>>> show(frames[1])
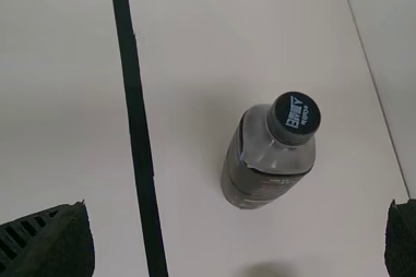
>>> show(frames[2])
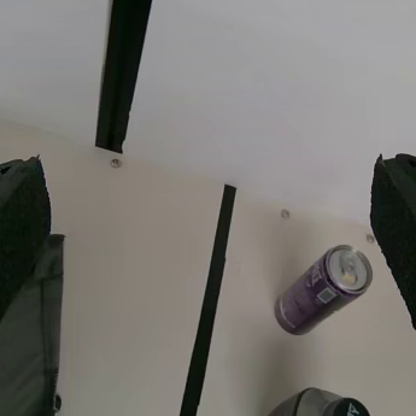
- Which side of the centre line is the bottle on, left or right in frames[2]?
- right
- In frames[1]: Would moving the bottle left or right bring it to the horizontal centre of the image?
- left
